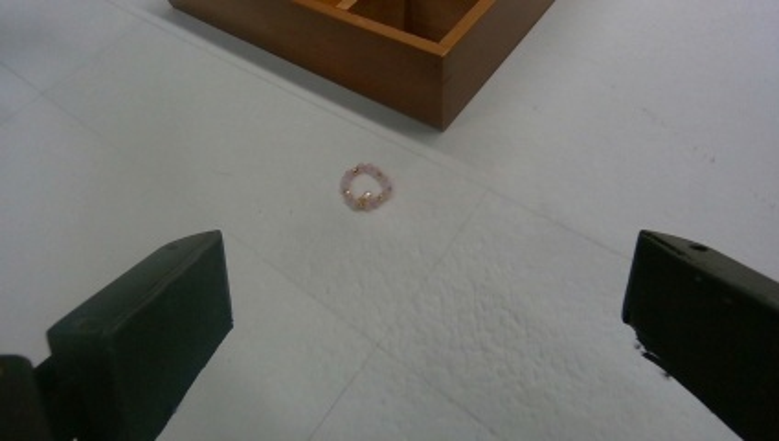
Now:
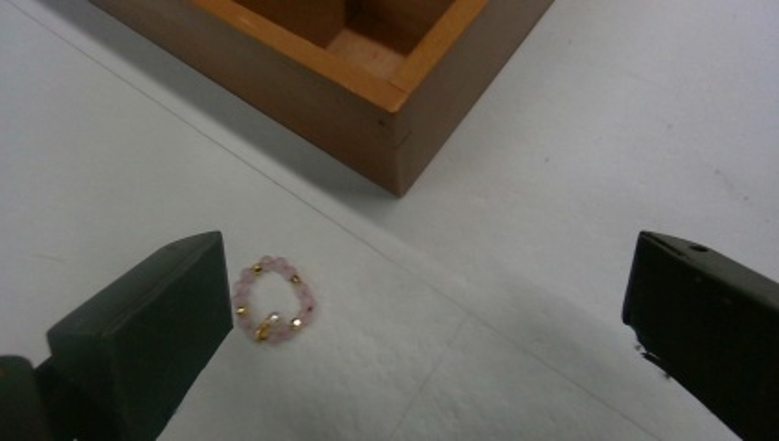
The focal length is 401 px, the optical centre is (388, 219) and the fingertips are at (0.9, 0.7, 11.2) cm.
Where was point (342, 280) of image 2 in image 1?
[408, 175]
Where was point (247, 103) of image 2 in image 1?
[341, 86]
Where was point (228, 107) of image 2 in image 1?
[329, 89]
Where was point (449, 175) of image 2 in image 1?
[473, 118]
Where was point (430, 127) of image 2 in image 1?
[461, 81]
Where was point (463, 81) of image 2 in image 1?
[480, 55]
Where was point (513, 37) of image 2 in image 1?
[510, 38]
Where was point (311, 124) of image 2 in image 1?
[387, 86]
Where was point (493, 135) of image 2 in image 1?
[500, 96]
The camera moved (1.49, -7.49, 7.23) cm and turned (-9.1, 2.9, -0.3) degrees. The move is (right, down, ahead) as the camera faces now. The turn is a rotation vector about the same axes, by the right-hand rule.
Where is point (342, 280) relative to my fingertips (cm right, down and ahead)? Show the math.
Match in image 1: (408, 175)
Lens distortion: small
With the camera's turn undone = (408, 175) rotated by (9.1, -2.9, 0.3) degrees = (388, 109)
Parallax in y = 109 − 280 = -171 px
Pixels from centre = 109 − 219 = -110 px
Depth = (focal length × move down − pixels from centre × move ahead) / parallax = (401 × (-7.49) − (-110) × 7.23) / (-171) = (-3003.49 − (-795.3)) / (-171) = -2208.19 / (-171) = 12.9 cm
Right of the camera = (x − centre x) × depth / focal length = (342 − 388) × 12.9 / 401 = -1.5 cm
Down from the camera = (y − centre y) × depth / focal length = (280 − 219) × 12.9 / 401 = 2.0 cm
Offset = (right, down, depth) − fingertips = (-1.5, 2.0, 12.9) − (0.9, 0.7, 11.2) = (-2.4, 1.3, 1.7) cm
Between the fingers? maybe
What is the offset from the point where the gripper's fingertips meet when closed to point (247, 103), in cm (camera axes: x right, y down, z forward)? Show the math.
Match in image 1: (341, 86)
Lens distortion: small
With the camera's turn undone = (341, 86) rotated by (9.1, -2.9, 0.3) degrees = (317, 9)
Parallax in y = 9 − 103 = -94 px
Pixels from centre = 9 − 219 = -210 px
Depth = (focal length × move down − pixels from centre × move ahead) / parallax = (401 × (-7.49) − (-210) × 7.23) / (-94) = (-3003.49 − (-1518.3)) / (-94) = -1485.19 / (-94) = 15.8 cm
Right of the camera = (x − centre x) × depth / focal length = (247 − 388) × 15.8 / 401 = -5.6 cm
Down from the camera = (y − centre y) × depth / focal length = (103 − 219) × 15.8 / 401 = -4.6 cm
Offset = (right, down, depth) − fingertips = (-5.6, -4.6, 15.8) − (0.9, 0.7, 11.2) = (-6.5, -5.3, 4.6) cm
Between the fingers? no
